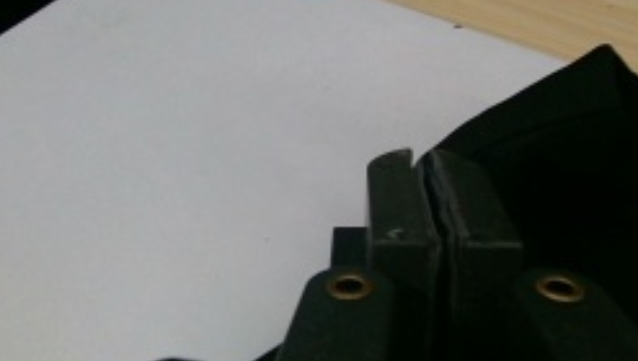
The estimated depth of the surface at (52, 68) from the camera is 0.275 m.
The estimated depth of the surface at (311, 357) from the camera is 0.060 m.
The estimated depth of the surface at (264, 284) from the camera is 0.181 m.
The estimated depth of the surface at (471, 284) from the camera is 0.076 m.
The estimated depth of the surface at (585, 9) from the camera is 0.265 m.
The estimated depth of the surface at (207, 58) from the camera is 0.259 m.
